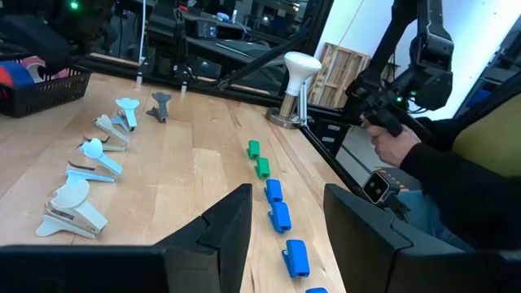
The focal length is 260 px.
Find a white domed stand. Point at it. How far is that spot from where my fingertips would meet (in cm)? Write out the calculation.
Where the fingertips would meet: at (287, 195), depth ≈ 11.0 cm
White domed stand: at (303, 64), depth ≈ 63.0 cm
Forward = object depth − fingertip depth = 63.0 − 11.0 = 52.0 cm
Right of the fingertips ≈ 8.7 cm
Down from the fingertips ≈ -22.1 cm
Straight-line distance = √(forward² + right² + down²) = √(52.0² + 8.7² + (-22.1)²) = 57.2 cm
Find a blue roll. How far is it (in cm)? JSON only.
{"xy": [19, 72], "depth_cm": 39.0}
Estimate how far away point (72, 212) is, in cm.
24.4
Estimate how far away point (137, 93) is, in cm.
60.3
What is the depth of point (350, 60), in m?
3.712
